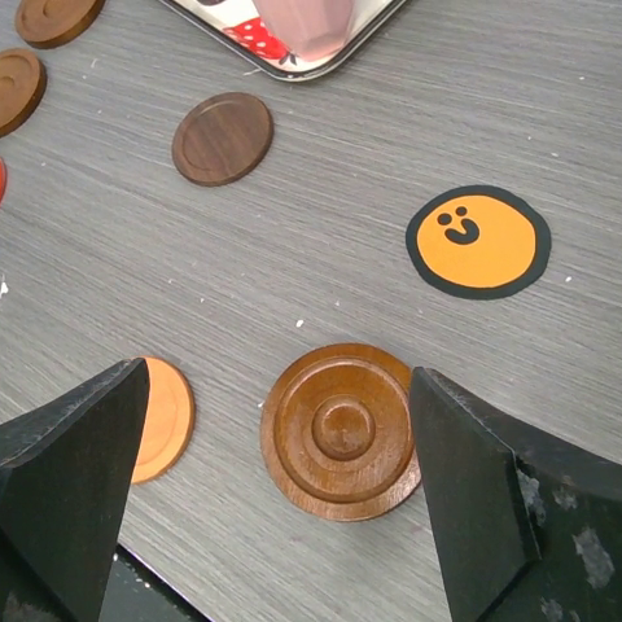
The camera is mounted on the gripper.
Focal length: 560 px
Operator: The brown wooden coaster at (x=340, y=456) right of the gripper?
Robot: Yes
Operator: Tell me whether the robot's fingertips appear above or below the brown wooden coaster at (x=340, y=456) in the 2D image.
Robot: Above
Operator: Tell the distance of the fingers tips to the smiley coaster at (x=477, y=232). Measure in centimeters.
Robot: Approximately 26.5 cm
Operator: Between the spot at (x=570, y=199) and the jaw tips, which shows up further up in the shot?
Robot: The spot at (x=570, y=199)
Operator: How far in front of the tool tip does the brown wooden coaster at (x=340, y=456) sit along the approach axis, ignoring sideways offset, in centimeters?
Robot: Approximately 6.9 cm
